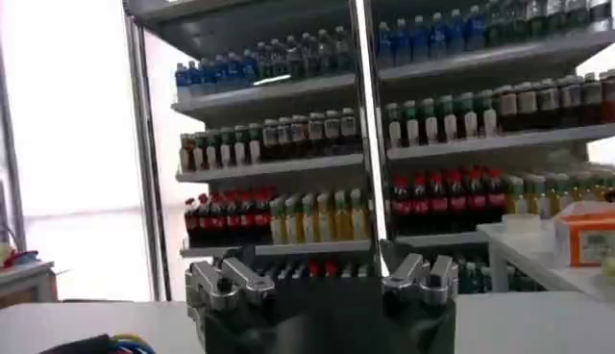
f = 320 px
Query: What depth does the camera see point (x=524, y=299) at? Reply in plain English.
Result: Looks like 52 cm.
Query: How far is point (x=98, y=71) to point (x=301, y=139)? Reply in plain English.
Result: Roughly 192 cm.
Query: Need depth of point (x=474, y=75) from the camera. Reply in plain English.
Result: 137 cm.
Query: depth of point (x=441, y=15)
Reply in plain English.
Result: Estimated at 133 cm.
